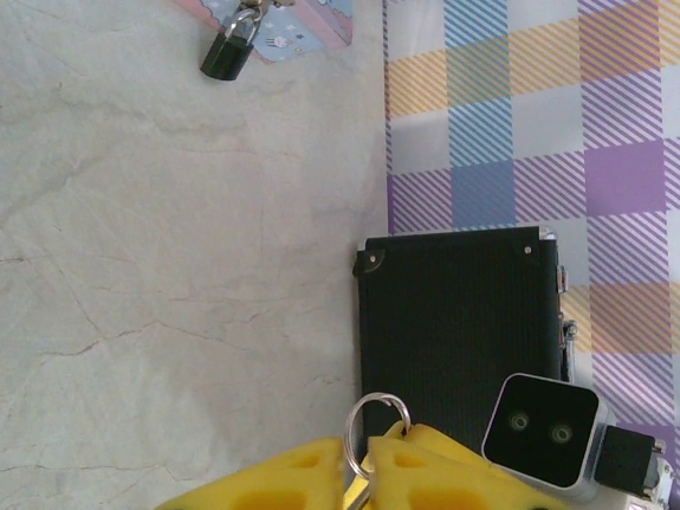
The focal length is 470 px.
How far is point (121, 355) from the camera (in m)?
0.252
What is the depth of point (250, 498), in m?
0.070
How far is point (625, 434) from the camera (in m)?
0.180
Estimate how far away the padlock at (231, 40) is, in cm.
32.2
